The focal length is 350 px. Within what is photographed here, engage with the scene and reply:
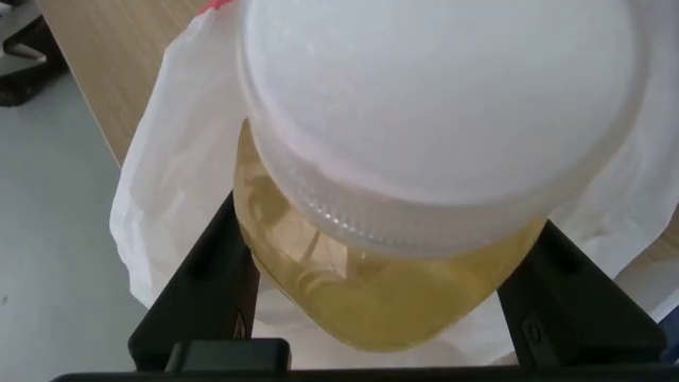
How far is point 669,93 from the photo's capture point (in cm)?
15.8

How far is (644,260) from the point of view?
18.8 centimetres

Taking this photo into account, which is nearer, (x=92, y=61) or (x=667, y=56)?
(x=667, y=56)

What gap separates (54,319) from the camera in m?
1.008

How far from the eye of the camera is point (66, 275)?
3.484 ft

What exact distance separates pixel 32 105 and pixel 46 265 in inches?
28.91

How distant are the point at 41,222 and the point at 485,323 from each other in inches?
56.81

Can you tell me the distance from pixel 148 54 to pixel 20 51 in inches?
57.38

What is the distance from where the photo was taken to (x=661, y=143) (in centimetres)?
14.8

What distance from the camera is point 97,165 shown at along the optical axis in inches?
48.21

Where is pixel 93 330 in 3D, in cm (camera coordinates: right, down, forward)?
(-69.5, 40.2, 98.1)

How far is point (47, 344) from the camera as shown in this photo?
3.219 feet

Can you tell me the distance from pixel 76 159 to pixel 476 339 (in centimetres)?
148.3

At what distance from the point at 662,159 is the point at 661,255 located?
77mm

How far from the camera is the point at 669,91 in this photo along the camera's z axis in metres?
0.159

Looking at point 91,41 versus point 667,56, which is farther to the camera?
point 91,41

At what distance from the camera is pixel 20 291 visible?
105.8cm

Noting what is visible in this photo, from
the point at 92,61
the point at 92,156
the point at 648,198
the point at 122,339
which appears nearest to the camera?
the point at 648,198

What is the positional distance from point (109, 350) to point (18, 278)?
0.420 meters

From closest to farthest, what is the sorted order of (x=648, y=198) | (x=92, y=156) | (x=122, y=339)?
(x=648, y=198), (x=122, y=339), (x=92, y=156)

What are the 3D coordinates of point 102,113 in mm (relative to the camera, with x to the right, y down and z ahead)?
(-198, -65, 290)

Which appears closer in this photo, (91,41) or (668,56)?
(668,56)

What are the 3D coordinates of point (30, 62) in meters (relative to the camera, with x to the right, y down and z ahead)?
(-1.180, -0.491, 1.322)
